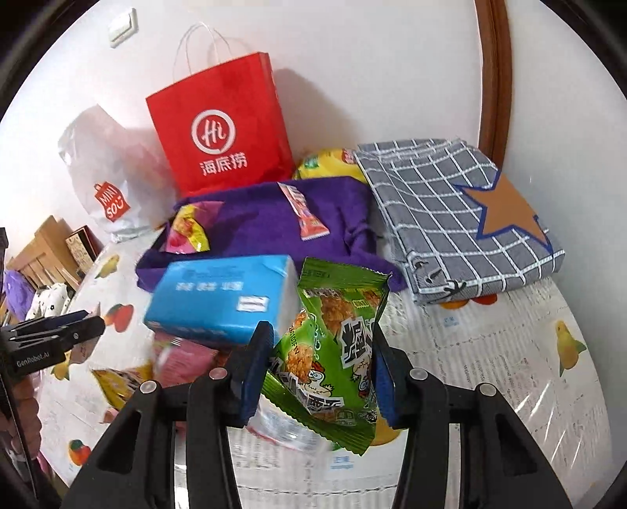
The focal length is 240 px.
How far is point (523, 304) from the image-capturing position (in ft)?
0.682

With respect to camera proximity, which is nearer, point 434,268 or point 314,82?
point 434,268

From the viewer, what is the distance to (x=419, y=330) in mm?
217

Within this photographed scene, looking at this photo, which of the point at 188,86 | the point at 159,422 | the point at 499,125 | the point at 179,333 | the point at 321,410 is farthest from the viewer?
the point at 499,125

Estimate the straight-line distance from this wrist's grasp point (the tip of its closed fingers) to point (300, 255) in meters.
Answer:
0.190

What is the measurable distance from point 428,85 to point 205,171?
1.591 ft

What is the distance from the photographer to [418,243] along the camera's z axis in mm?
243

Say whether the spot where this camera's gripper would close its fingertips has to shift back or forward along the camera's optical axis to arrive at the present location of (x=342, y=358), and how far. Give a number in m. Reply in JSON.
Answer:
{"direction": "back", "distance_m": 0.042}

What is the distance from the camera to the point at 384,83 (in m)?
0.369

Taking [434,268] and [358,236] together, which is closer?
[434,268]

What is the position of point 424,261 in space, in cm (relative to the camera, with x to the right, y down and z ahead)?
(10.8, -0.5, 22.8)

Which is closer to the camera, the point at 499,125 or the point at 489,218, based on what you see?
the point at 489,218

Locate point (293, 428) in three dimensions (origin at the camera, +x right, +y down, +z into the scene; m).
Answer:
(-0.020, 0.134, 0.167)

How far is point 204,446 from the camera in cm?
4.3

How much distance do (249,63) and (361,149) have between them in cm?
25.6

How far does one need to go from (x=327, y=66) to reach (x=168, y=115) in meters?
0.308

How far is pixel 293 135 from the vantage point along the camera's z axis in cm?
45.4

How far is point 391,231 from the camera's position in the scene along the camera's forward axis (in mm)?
280

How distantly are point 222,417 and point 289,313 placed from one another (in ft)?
0.521

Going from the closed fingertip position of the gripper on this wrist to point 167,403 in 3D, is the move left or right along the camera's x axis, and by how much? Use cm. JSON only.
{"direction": "left", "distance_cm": 5.1}

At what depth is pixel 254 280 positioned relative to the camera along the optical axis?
21.2 cm

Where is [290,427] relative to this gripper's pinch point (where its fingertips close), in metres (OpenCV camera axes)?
(-0.024, 0.097, 0.039)

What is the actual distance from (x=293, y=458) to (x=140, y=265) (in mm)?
332

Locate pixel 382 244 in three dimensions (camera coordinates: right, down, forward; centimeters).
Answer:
(8.6, -3.0, 31.4)

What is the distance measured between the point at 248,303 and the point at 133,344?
206mm

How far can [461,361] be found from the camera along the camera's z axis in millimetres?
186

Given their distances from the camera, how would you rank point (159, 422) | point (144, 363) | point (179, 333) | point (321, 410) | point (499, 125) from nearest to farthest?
1. point (159, 422)
2. point (321, 410)
3. point (179, 333)
4. point (144, 363)
5. point (499, 125)
